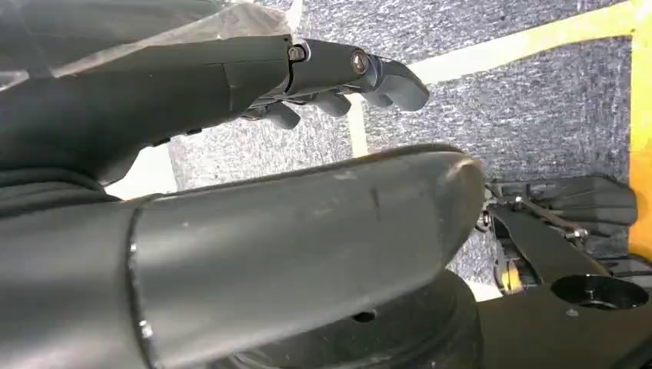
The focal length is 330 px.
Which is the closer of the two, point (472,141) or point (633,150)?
Point (633,150)

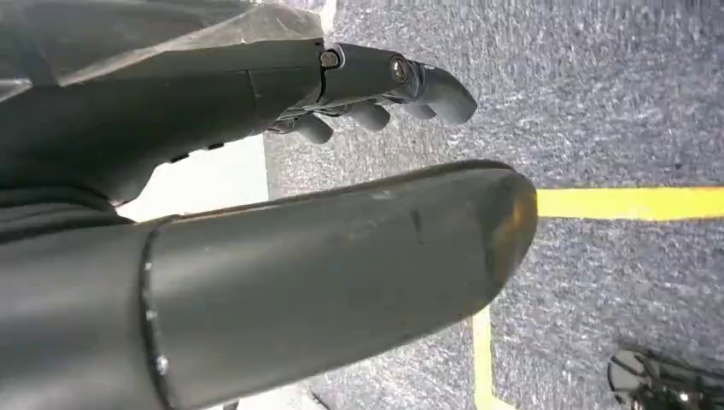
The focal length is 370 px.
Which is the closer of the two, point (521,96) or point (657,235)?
Point (657,235)

